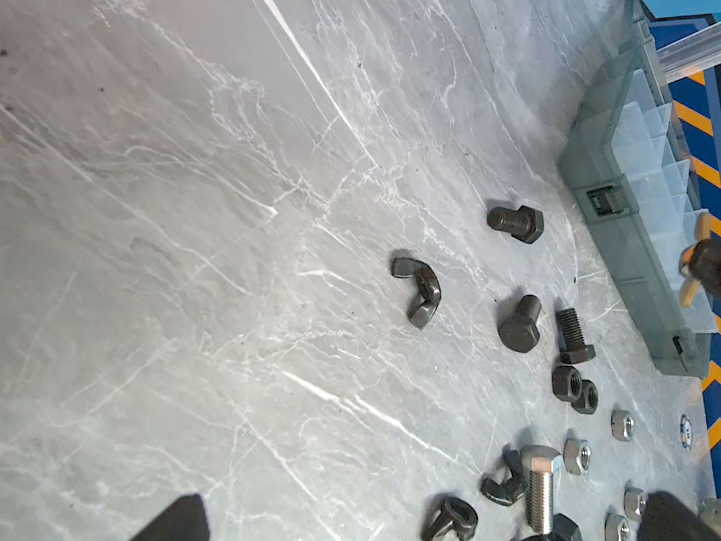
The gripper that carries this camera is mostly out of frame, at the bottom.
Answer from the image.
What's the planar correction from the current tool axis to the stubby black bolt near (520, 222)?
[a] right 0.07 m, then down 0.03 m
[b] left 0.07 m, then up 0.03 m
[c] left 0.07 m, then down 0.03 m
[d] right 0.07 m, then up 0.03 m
a
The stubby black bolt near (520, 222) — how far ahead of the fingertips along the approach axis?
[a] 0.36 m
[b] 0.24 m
b
